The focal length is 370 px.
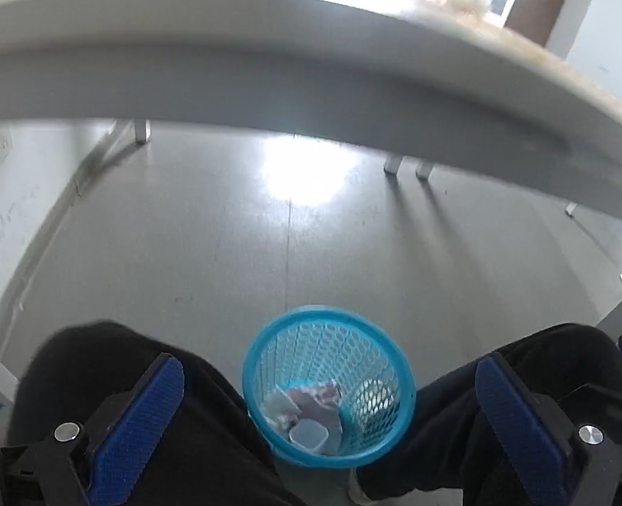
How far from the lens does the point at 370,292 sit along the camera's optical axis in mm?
979

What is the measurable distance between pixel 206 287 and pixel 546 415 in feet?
2.860

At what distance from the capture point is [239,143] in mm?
1378

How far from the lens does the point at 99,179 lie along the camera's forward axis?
107.1cm

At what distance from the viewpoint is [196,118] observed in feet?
0.429

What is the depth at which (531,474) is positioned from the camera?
0.212 ft

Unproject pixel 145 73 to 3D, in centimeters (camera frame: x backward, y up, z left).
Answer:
(-11.1, 6.5, 6.1)

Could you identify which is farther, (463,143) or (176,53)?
(463,143)

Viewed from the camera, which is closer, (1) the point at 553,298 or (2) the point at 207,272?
(2) the point at 207,272

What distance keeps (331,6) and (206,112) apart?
0.061m

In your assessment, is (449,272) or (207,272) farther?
(449,272)

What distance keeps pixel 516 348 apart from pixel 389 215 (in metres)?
0.927

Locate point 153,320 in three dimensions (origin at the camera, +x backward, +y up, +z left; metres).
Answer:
(-0.782, -0.154, 0.367)

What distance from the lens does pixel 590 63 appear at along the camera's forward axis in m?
1.756

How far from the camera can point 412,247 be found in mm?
1144

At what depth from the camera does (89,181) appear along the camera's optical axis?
1057 mm

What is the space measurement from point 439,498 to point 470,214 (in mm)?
1096
